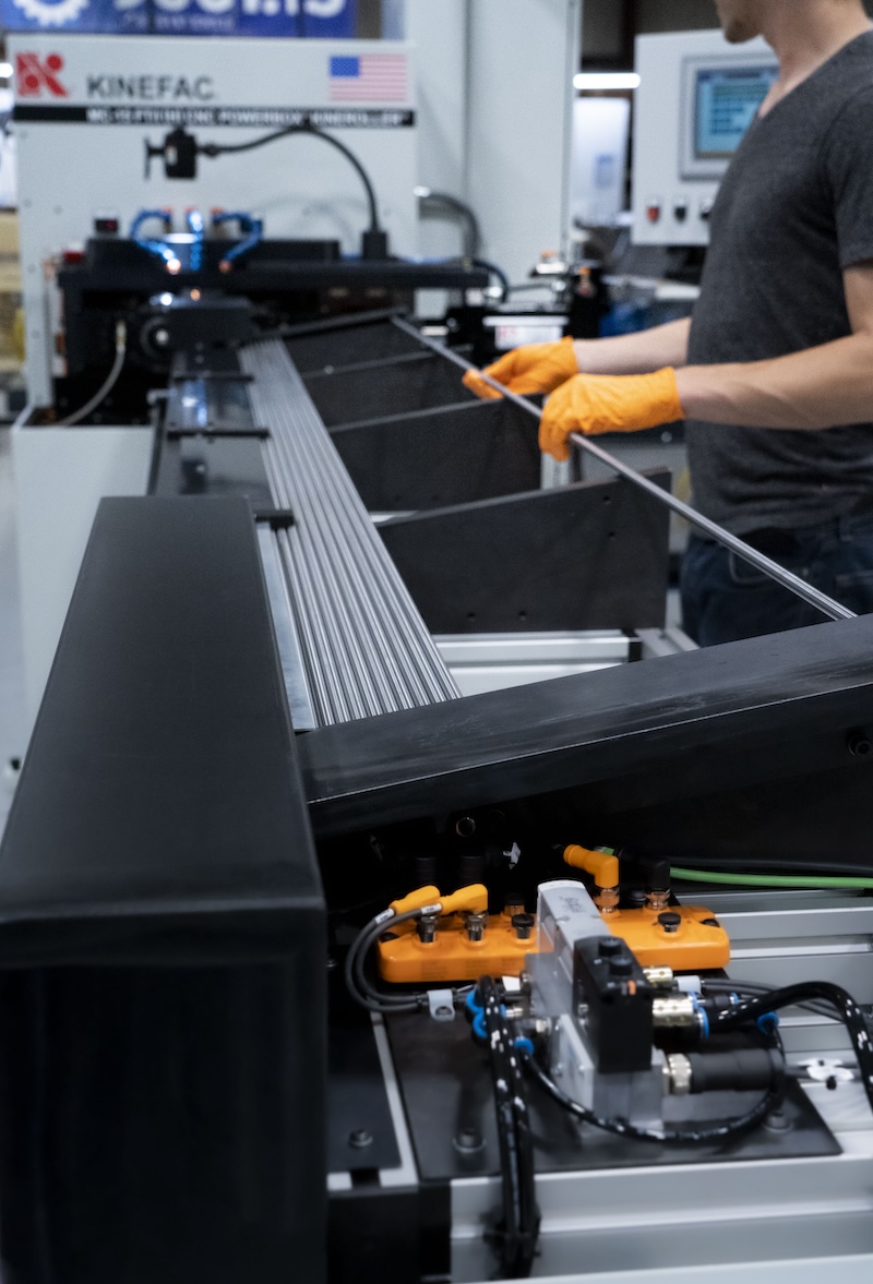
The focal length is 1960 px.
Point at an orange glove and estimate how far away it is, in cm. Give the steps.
Position in the image: (608, 407)
Edge pixels: (539, 423), (678, 390)
Size in the image = √((678 - 539)² + (423 - 390)²) = 143 px
Actual size ≈ 19.0 cm
Depth = focal length · actual size / size in the image = 1960 · 19.0 / 143 = 260.4 cm
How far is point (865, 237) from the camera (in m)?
2.366
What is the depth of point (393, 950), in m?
1.494
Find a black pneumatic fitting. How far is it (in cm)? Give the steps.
Position in the image: (736, 1070)
Edge pixels: (691, 1072), (785, 1067)
Size in the image = √((785 - 691)² + (1072 - 1067)²) = 94 px
Actual size ≈ 6.7 cm
Depth = focal length · actual size / size in the image = 1960 · 6.7 / 94 = 139.7 cm
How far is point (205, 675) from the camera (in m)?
1.471
